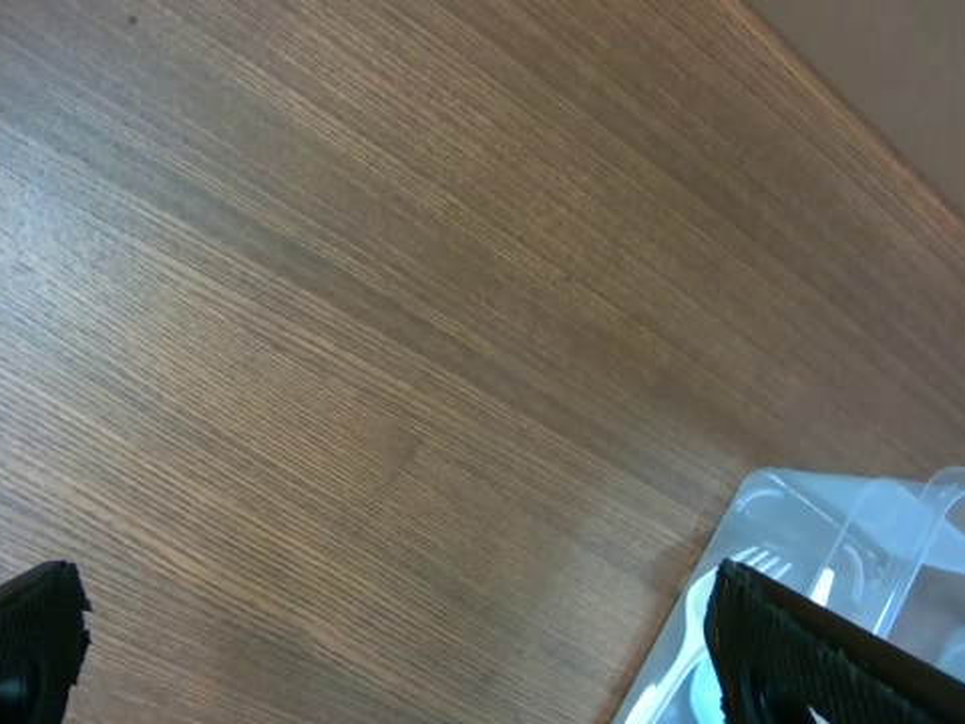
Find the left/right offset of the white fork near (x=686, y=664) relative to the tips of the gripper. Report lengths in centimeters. right: 14.0
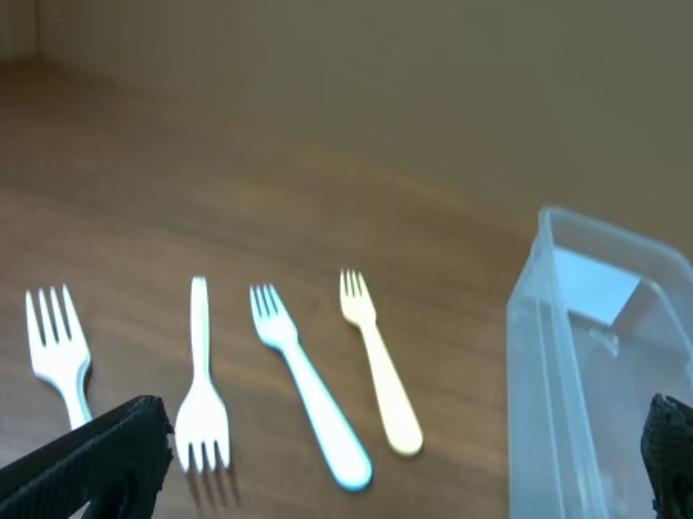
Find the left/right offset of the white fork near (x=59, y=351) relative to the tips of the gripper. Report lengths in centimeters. left: 19.8
